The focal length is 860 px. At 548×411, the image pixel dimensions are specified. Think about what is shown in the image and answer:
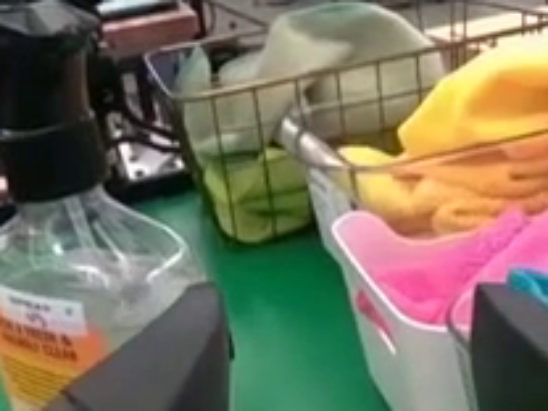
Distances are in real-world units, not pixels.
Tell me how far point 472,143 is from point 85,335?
272 mm

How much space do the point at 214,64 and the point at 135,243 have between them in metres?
0.463

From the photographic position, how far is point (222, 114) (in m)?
0.602

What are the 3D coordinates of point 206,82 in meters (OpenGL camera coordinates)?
(-0.049, 0.090, -0.625)

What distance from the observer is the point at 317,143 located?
0.508 m

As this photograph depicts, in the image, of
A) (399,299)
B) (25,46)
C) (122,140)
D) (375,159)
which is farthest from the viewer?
(122,140)

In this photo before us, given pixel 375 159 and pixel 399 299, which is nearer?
pixel 399 299

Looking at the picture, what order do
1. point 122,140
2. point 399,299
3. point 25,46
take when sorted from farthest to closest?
point 122,140 → point 399,299 → point 25,46

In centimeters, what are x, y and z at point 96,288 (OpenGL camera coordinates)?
(-5.4, -2.5, -25.9)

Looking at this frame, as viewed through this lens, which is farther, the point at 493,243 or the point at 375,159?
the point at 375,159

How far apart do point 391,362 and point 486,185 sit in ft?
0.454

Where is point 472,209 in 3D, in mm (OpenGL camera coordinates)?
(108, -2, -468)

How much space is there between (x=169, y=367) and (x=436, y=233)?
401 millimetres

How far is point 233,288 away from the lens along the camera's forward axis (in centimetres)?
57.3

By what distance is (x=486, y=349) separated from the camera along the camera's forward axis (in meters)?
0.101

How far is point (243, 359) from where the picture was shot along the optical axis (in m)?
0.484

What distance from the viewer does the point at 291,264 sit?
59.5cm

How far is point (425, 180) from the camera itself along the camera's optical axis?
476mm

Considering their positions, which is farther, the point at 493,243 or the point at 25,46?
the point at 493,243

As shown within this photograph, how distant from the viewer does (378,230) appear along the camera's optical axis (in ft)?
1.425

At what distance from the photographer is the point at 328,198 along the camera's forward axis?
51.8 centimetres

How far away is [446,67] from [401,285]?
23.8 cm

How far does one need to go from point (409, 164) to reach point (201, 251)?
22.9cm
